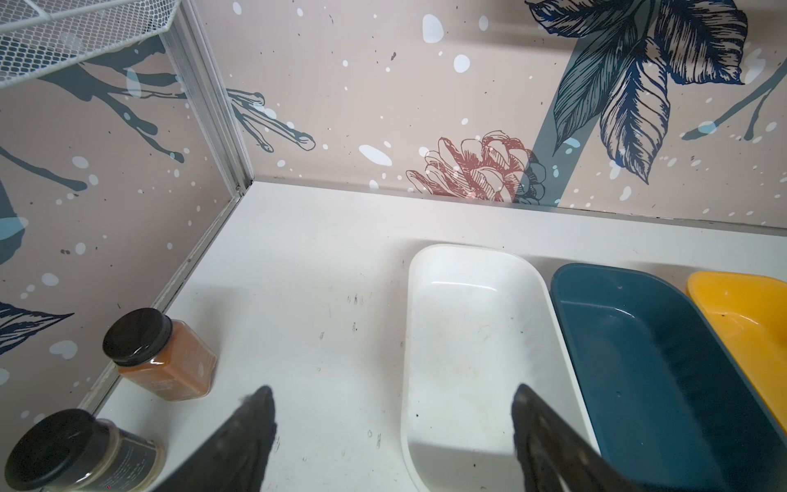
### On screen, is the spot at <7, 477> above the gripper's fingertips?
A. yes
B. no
B.

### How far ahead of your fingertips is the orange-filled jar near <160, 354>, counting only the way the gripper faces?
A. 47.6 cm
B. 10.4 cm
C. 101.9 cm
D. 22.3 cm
B.

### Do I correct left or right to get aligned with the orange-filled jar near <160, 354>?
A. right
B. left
B.

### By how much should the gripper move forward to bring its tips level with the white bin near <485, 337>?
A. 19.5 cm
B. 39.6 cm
A.

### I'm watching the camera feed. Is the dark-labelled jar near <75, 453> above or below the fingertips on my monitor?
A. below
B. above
A.

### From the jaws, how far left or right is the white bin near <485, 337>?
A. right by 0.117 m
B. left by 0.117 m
A.

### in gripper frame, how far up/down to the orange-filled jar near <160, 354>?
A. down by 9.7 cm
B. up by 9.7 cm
A.

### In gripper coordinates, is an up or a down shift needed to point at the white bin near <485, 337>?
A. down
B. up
A.

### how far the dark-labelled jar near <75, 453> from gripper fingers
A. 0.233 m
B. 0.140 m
A.

